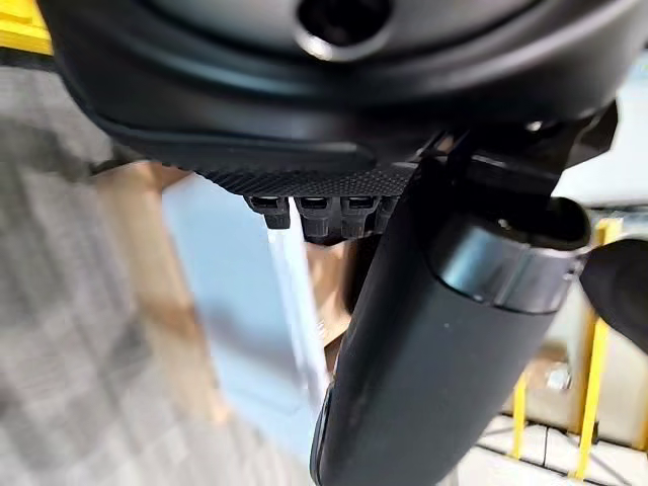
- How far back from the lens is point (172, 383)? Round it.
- 0.66 m
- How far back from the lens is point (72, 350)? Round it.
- 0.56 m
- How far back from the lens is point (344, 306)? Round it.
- 0.53 m
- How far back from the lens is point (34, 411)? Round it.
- 0.52 m
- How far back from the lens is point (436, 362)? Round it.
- 0.06 m
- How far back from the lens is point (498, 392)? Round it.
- 0.07 m
